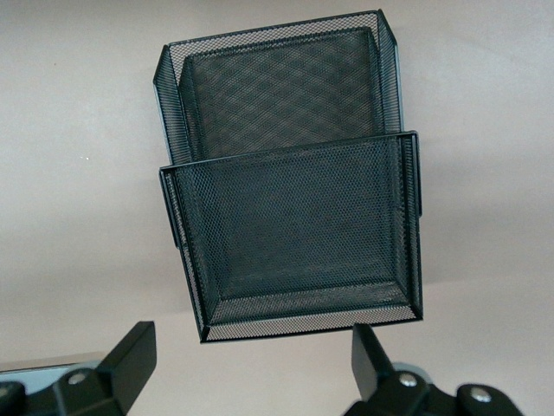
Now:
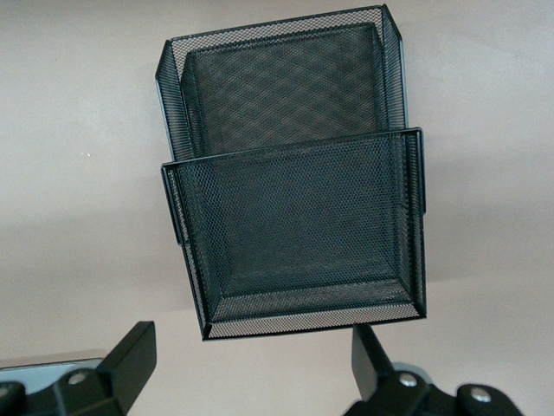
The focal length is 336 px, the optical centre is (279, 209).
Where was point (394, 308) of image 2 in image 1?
[391, 310]
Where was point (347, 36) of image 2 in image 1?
[344, 40]
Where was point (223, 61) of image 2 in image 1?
[221, 65]
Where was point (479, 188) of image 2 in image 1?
[475, 190]
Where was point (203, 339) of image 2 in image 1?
[201, 341]
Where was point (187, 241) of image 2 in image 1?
[185, 244]
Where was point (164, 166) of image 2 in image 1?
[161, 170]
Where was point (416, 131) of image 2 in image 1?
[412, 134]
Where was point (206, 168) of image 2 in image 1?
[204, 171]
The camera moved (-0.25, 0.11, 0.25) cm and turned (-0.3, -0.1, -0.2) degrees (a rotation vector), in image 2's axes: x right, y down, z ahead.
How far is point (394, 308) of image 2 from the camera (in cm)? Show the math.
In image 1: (391, 310)
Lens distortion: small
With the camera's turn undone = (391, 310) rotated by (0.3, 0.1, 0.2) degrees = (391, 309)
Shift in x = 391 − 394 = -3 px, too small to triangulate
Depth by eye ≈ 36.5 cm
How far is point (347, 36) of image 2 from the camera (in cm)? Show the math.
In image 1: (344, 40)
Lens distortion: small
With the camera's turn undone = (344, 40) rotated by (0.3, 0.1, 0.2) degrees = (345, 38)
Shift in x = 345 − 347 = -2 px, too small to triangulate
Depth by eye ≈ 42.7 cm
